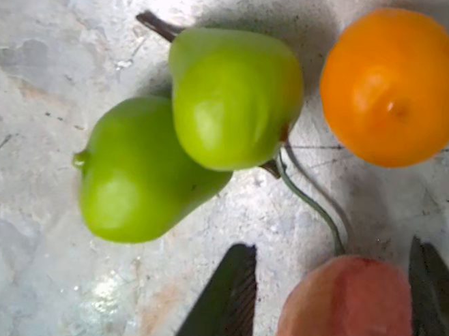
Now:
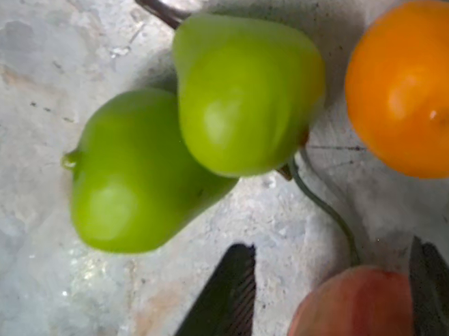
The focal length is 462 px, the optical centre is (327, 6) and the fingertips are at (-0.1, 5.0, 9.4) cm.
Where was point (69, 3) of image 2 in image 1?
[78, 22]
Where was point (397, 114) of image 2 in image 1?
[361, 108]
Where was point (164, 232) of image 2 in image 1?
[163, 222]
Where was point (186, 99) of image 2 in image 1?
[179, 101]
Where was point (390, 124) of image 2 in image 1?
[356, 118]
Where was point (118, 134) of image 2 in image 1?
[121, 134]
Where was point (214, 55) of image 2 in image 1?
[202, 61]
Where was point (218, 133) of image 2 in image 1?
[206, 131]
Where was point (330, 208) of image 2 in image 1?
[315, 203]
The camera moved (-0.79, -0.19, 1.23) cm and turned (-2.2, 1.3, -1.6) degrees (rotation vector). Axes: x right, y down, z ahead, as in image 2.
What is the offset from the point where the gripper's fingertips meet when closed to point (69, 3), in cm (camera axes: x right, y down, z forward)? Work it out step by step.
Same point in image 1: (78, 22)
Lens distortion: small
With the camera's turn undone = (78, 22) rotated by (2.2, -1.3, 1.6) degrees = (64, -3)
Parallax in y = -3 - 3 = -6 px, too small to triangulate
Depth by eye ≈ 10.8 cm
Right of the camera = (x - centre x) · depth / focal length = (69 - 327) · 10.8 / 462 = -6.0 cm
Down from the camera = (y - centre y) · depth / focal length = (3 - 6) · 10.8 / 462 = -0.1 cm
Offset = (right, down, depth) - fingertips = (-6.0, -0.1, 10.8) - (-0.1, 5.0, 9.4) = (-5.9, -5.1, 1.4) cm
Between the fingers? no
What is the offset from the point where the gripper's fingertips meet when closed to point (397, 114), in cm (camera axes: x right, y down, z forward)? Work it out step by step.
Same point in image 1: (361, 108)
Lens distortion: small
With the camera's turn undone = (361, 108) rotated by (2.2, -1.3, 1.6) degrees = (348, 90)
Parallax in x = 348 - 397 = -49 px
Pixels from centre = 348 - 327 = 21 px
Depth = (focal length · move right - pixels from centre · move ahead) / parallax = (462 · (-0.79) - 21 · 1.23) / (-49) = (-364.98 - 25.83) / (-49) = -390.81 / (-49) = 8.0 cm
Right of the camera = (x - centre x) · depth / focal length = (397 - 327) · 8.0 / 462 = 1.2 cm
Down from the camera = (y - centre y) · depth / focal length = (114 - 6) · 8.0 / 462 = 1.9 cm
Offset = (right, down, depth) - fingertips = (1.2, 1.9, 8.0) - (-0.1, 5.0, 9.4) = (1.3, -3.1, -1.4) cm
Between the fingers? no
